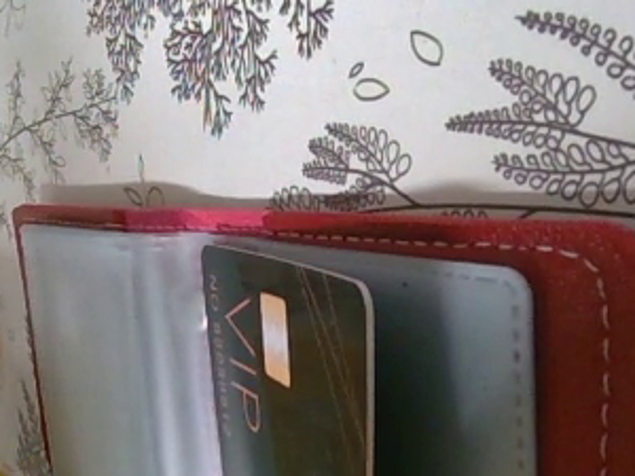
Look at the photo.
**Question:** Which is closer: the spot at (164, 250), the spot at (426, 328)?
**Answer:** the spot at (426, 328)

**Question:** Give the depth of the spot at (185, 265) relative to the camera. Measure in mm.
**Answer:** roughly 127 mm

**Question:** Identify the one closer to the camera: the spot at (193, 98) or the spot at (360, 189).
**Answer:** the spot at (360, 189)

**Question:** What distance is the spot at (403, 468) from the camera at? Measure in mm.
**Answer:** roughly 90 mm

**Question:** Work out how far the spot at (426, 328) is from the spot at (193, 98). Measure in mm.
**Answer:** roughly 66 mm

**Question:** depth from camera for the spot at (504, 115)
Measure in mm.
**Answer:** roughly 82 mm

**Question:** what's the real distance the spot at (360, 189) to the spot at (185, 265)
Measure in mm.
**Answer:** roughly 38 mm

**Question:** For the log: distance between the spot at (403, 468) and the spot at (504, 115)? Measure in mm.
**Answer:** roughly 40 mm

